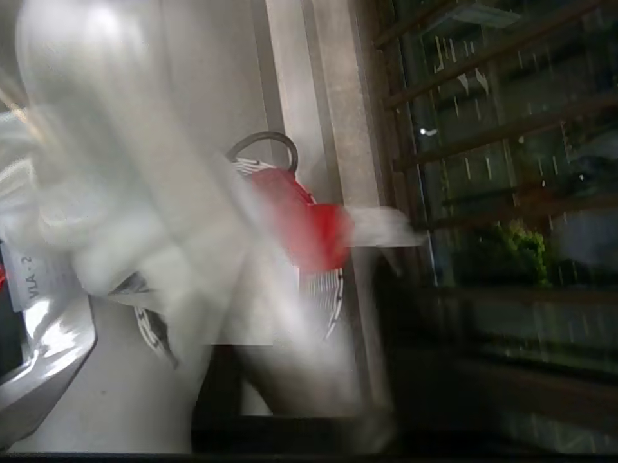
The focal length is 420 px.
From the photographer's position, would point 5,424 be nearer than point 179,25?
Yes

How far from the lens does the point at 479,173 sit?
76.2 centimetres

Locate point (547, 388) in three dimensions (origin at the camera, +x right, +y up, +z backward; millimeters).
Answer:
(363, -240, -667)

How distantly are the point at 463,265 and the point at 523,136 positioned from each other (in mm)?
246

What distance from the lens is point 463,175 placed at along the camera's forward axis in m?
0.79

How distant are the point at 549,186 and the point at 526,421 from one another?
393mm

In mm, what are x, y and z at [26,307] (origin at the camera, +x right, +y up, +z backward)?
(-404, -108, -563)

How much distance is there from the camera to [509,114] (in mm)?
706

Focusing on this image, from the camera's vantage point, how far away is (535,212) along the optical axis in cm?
67.9

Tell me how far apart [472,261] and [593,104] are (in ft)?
1.01

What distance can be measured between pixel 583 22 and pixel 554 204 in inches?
9.94

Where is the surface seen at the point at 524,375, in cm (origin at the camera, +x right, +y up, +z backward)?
(34.4, -23.2, -69.5)

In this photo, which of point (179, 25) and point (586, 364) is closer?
point (586, 364)

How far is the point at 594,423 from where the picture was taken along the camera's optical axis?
64.1 cm

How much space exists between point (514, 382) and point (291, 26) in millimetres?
891

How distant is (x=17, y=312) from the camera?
557 mm

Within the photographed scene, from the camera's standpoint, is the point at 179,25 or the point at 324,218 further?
the point at 179,25

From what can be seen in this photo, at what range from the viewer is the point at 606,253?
61.4cm

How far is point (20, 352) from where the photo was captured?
55.1 centimetres

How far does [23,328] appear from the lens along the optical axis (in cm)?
55.7

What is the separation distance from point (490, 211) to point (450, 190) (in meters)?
0.09
